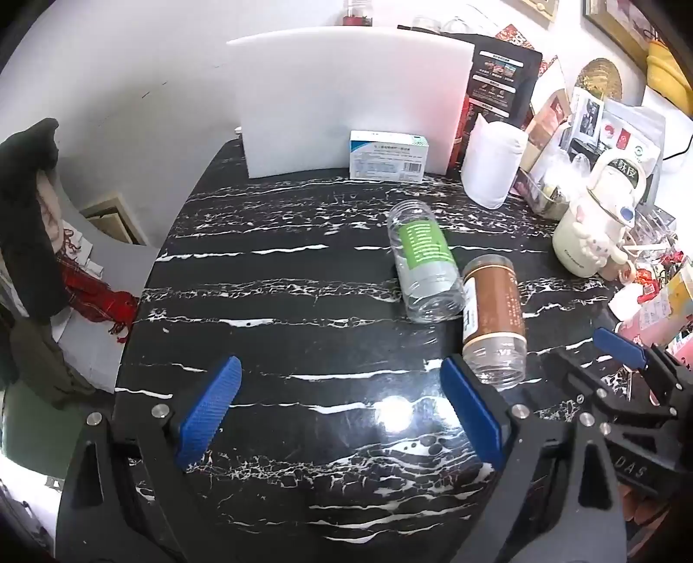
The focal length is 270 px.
Prompt: What is the true 3D distance from the point at (248, 63) to the point at (321, 245)?
Response: 296 mm

Prompt: Please report the distance between the lens and the point at (204, 339).
Response: 248 mm

Prompt: Please report the distance between the lens and the point at (325, 312).
Response: 270 mm

Prompt: Say the depth of the point at (248, 63).
Response: 275 mm

Prompt: please estimate depth for the point at (321, 245)
Response: 327 mm

Prompt: Tell me which of the point at (156, 270) and the point at (244, 415) sits nearer to the lens.
Response: The point at (244, 415)

